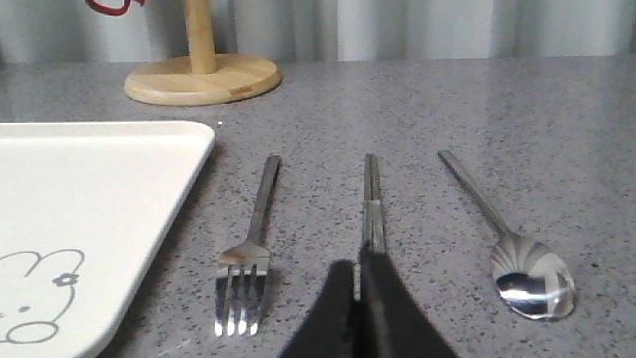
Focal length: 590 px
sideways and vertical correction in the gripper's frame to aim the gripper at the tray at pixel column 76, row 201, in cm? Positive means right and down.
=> (-17.1, 9.0)
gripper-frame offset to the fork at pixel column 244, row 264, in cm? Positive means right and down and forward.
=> (-5.3, 7.8, 13.6)
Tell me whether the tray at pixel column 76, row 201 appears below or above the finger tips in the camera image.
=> above
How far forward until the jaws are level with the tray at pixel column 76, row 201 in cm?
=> 22.5
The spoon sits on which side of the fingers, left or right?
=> right
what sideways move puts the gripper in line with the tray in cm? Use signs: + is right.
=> -17.1
